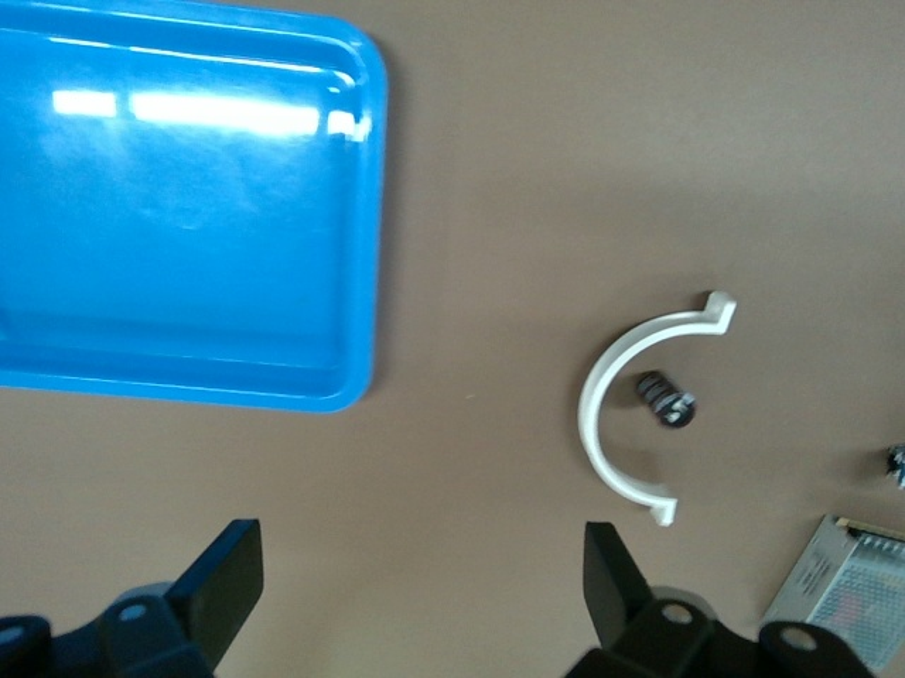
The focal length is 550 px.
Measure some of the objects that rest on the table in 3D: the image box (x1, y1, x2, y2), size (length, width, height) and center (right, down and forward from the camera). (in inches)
- small black cylindrical part: [636, 371, 696, 428], [1.1, 1.1, 2.0], [6.3, 1.7, 16.4] in
- white curved plastic part: [578, 291, 737, 527], [7.7, 3.8, 1.1], [5.8, 2.2, 17.0] in

